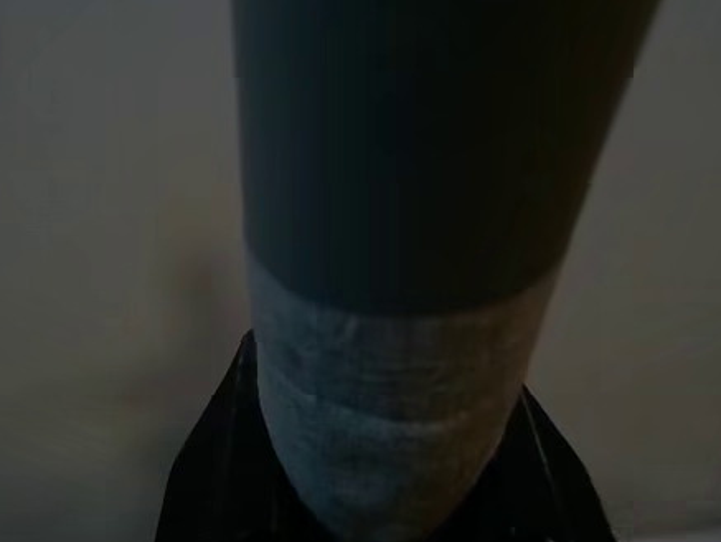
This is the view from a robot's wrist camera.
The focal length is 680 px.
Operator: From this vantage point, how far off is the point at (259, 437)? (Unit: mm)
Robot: Approximately 69mm
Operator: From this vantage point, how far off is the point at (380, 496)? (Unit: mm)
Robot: Approximately 63mm
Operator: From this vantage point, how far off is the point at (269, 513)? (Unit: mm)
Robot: Approximately 63mm
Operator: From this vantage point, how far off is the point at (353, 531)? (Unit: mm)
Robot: Approximately 66mm
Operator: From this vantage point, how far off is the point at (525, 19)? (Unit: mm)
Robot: Approximately 42mm
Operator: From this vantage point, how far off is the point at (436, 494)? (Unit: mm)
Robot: Approximately 64mm
